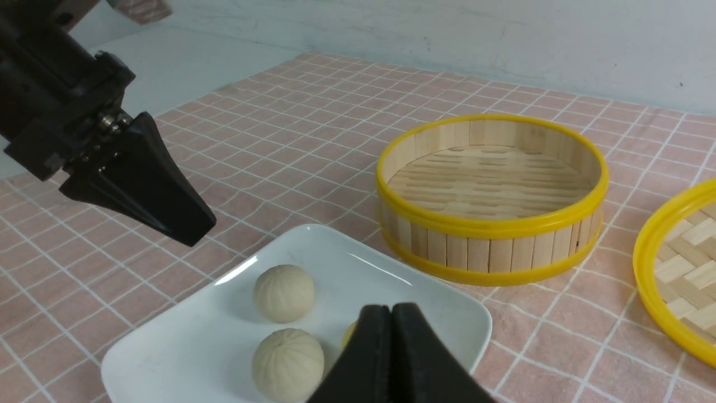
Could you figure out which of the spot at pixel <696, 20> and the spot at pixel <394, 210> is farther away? The spot at pixel <696, 20>
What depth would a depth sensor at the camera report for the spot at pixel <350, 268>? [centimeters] 47.1 centimeters
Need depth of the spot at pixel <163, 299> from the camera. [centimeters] 48.4 centimeters
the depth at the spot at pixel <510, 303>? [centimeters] 43.4 centimeters
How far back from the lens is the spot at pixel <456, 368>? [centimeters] 8.6 centimeters
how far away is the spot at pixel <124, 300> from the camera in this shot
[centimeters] 48.8 centimeters
